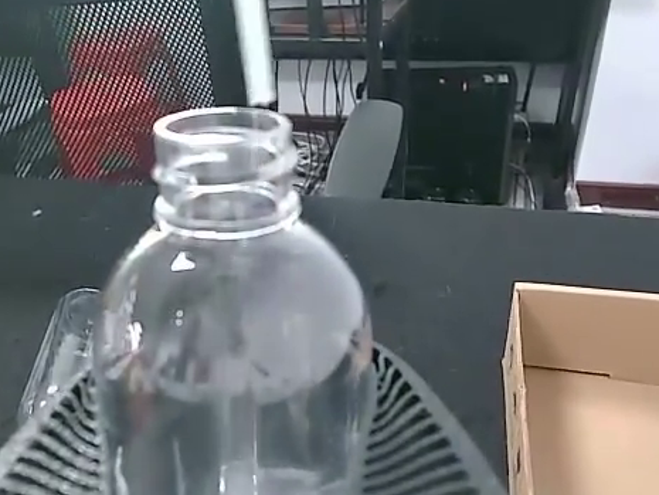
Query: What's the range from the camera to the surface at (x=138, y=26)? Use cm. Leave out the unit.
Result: 54.8
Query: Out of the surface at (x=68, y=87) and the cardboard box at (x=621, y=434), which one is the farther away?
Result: surface at (x=68, y=87)
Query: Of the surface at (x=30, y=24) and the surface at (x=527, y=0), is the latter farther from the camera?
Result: yes
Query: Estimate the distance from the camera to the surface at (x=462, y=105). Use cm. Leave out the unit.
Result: 160.7
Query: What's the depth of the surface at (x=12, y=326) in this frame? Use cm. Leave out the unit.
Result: 37.5
